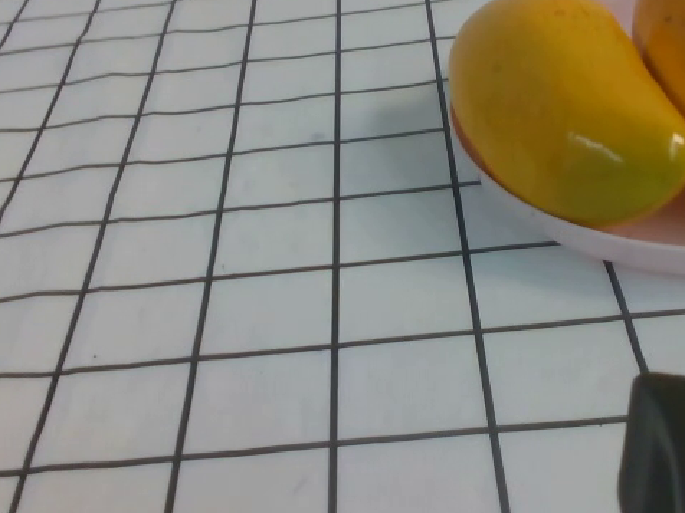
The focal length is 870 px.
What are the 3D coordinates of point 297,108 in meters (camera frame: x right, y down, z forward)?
(-0.021, -0.069, 0.405)

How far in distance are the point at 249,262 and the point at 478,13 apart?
12.8 cm

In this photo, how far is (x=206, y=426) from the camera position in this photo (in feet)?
0.908

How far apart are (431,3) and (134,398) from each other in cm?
27.6

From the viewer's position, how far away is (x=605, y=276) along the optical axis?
0.973 feet

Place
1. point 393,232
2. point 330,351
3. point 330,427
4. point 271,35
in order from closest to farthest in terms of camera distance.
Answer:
point 330,427 < point 330,351 < point 393,232 < point 271,35

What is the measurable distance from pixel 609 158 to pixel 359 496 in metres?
0.129

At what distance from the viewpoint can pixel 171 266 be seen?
0.336 meters

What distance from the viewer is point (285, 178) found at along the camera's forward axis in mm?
366

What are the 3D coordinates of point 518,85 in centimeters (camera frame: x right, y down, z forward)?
(5.9, -5.8, 29.2)

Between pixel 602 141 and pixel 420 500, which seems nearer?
pixel 420 500

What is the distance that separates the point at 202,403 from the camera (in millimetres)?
284

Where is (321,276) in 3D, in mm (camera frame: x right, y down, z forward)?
(-8, 7, 319)

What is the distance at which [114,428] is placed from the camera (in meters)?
0.282

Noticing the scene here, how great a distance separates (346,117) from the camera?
394 mm

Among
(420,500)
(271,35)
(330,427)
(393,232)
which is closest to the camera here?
(420,500)

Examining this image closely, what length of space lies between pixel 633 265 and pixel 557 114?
0.057m

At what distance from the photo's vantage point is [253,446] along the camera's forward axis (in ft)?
0.880

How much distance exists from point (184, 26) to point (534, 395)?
314 millimetres

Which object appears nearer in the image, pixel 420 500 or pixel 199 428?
pixel 420 500

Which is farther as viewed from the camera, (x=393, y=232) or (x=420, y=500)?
(x=393, y=232)

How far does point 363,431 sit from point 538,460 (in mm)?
53

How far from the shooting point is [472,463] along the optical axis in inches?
9.89
